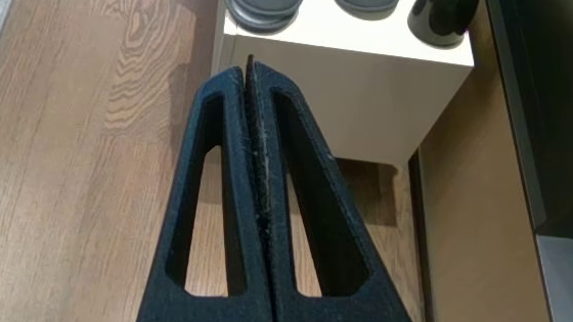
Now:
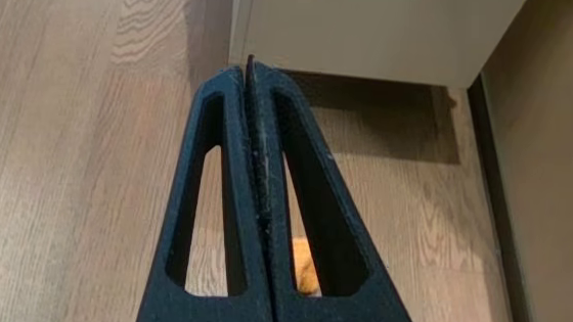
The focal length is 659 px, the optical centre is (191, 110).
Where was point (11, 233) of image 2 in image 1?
[17, 281]
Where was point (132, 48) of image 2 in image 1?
[122, 115]
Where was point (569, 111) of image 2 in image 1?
[474, 201]
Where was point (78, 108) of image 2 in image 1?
[75, 170]
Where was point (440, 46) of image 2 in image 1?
[378, 135]
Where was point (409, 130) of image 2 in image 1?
[356, 195]
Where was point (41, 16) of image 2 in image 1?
[44, 84]
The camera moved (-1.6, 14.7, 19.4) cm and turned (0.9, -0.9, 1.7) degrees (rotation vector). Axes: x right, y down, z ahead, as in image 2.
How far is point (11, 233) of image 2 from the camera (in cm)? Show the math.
Same point in image 1: (17, 281)
Lens distortion: small
With the camera's turn undone = (17, 281) rotated by (-0.9, 0.9, -1.7) degrees = (33, 296)
Parallax in y = 296 - 233 = 63 px
Pixels from centre = 296 - 110 = 186 px
Depth = (focal length * move down - pixels from centre * move ahead) / parallax = (659 * 14.7 - 186 * 19.4) / 63 = (9687.3 - 3608.4) / 63 = 6078.9 / 63 = 96.5 cm
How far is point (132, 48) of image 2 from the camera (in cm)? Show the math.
Same point in image 1: (122, 115)
Lens distortion: small
With the camera's turn undone = (122, 115) rotated by (-0.9, 0.9, -1.7) degrees = (133, 127)
Parallax in y = 127 - 48 = 79 px
Pixels from centre = 127 - 110 = 17 px
Depth = (focal length * move down - pixels from centre * move ahead) / parallax = (659 * 14.7 - 17 * 19.4) / 79 = (9687.3 - 329.8) / 79 = 9357.5 / 79 = 118.4 cm
